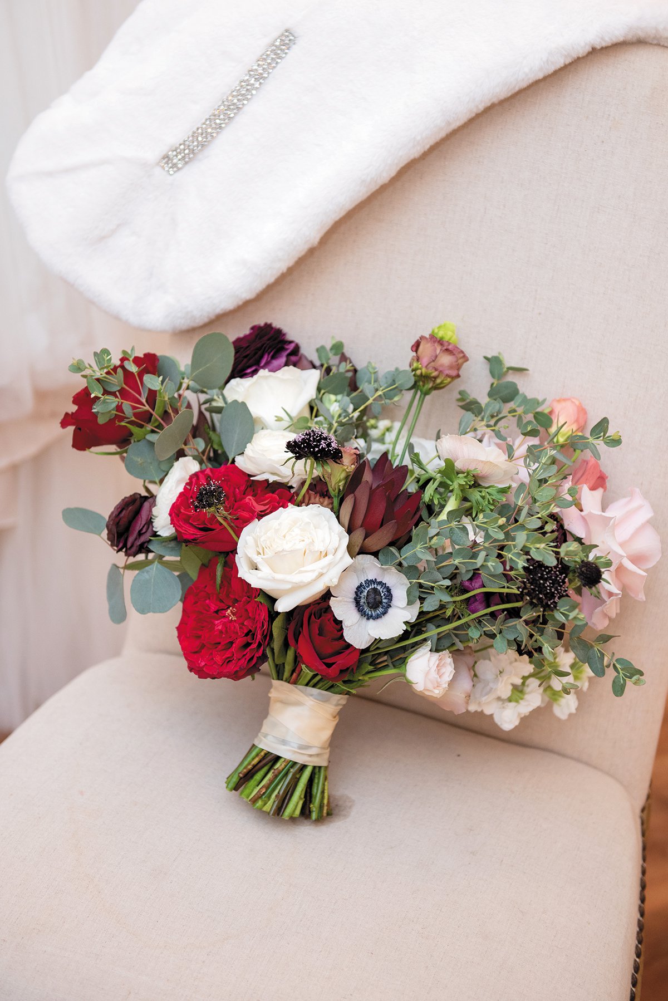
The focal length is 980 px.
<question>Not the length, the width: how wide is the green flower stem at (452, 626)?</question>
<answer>0.5 centimeters</answer>
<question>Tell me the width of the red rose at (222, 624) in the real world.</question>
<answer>7.9 centimeters</answer>
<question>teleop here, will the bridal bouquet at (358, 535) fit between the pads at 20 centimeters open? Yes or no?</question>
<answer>no</answer>
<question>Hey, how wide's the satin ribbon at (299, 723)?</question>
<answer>5.6 centimeters</answer>
